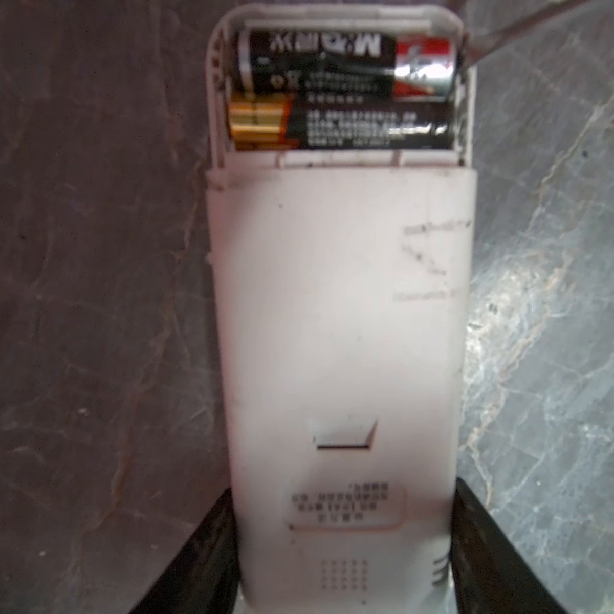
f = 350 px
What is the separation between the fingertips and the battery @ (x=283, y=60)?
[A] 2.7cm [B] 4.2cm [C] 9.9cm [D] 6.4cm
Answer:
C
